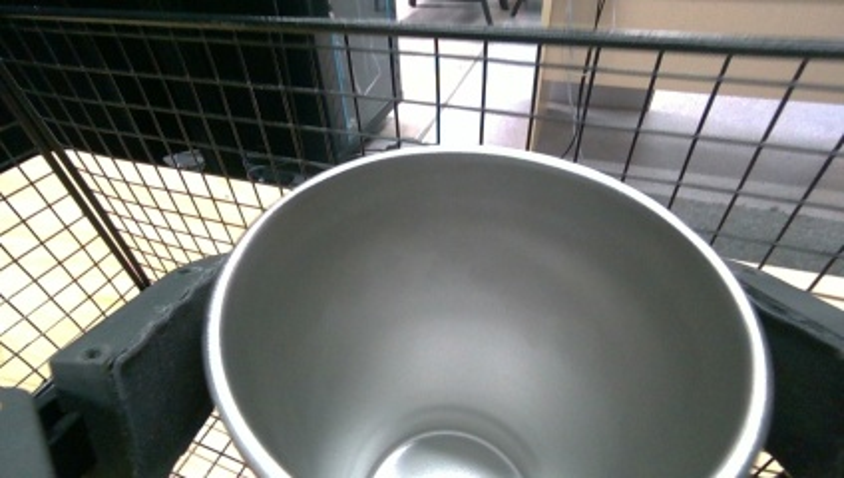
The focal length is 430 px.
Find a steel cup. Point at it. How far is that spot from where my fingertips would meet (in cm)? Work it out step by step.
Where the fingertips would meet: pixel (455, 264), depth: about 11.2 cm
Steel cup: pixel (478, 319), depth: about 12.5 cm
Ahead = object depth - fingertip depth = 12.5 - 11.2 = 1.3 cm
Right of the fingertips: about 0.8 cm
Down from the fingertips: about 1.7 cm
Total distance = sqrt(ahead^2 + right^2 + down^2) = sqrt(1.3^2 + 0.8^2 + 1.7^2) = 2.3 cm
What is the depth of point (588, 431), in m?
0.104
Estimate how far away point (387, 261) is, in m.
0.113
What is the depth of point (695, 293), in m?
0.065
